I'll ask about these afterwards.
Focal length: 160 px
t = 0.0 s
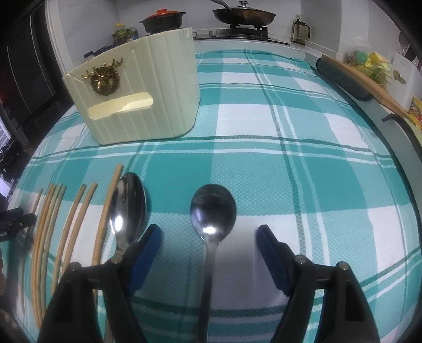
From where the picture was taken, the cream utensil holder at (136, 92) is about 13 cm away.
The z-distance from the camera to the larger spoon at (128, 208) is 12 cm.
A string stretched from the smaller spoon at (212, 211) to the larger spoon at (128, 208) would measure 7 cm.
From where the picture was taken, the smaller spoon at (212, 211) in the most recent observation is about 11 cm away.
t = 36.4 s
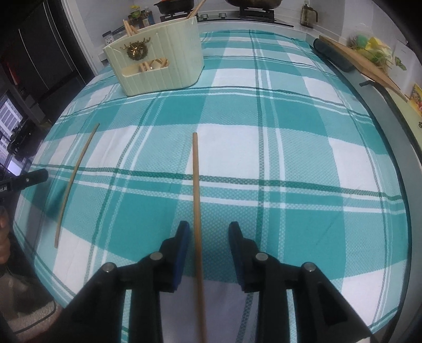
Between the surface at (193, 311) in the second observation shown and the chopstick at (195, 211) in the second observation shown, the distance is 9 cm.
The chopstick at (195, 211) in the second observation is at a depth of 15 cm.
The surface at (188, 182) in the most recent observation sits 16 cm from the camera.
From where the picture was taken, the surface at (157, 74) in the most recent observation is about 22 cm away.
